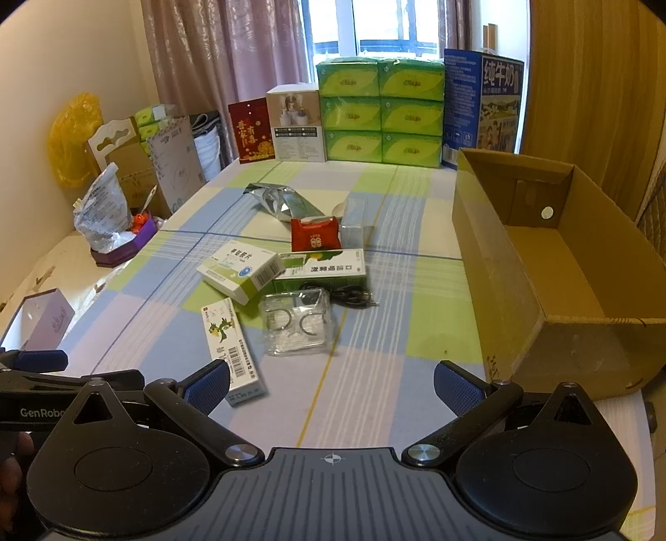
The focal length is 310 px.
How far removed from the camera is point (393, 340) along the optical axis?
1.088ft

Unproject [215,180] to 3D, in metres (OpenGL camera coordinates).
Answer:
(-0.281, 0.263, -0.697)

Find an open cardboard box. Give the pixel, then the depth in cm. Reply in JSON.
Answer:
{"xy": [554, 266], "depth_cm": 38.7}

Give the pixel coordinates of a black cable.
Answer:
(354,296)

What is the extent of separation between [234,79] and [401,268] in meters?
1.620

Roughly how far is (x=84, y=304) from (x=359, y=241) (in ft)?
3.310

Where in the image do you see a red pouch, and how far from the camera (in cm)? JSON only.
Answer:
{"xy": [315, 235], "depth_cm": 40.3}

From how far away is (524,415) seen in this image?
0.073 meters

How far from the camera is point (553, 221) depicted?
44.2cm

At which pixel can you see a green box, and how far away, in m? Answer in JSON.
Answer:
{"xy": [323, 269], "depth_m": 0.382}

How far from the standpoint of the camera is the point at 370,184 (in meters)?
0.601

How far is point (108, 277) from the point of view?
93.7 centimetres

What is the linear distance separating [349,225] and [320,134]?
370 millimetres

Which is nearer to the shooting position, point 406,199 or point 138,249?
point 406,199

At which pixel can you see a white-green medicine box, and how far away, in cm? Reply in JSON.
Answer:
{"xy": [240, 271], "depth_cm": 36.4}

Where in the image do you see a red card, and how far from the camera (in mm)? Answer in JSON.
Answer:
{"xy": [251, 131], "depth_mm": 688}

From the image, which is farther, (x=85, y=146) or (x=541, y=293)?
(x=85, y=146)

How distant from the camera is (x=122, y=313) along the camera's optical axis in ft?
1.292

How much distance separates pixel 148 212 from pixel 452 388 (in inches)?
51.17

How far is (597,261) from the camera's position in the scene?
328 mm

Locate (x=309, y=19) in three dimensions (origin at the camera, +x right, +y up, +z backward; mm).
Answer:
(-110, 1427, -1204)

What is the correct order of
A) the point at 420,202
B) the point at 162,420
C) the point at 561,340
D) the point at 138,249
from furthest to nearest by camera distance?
the point at 138,249 > the point at 420,202 > the point at 561,340 > the point at 162,420

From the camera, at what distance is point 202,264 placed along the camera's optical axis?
41.9 cm
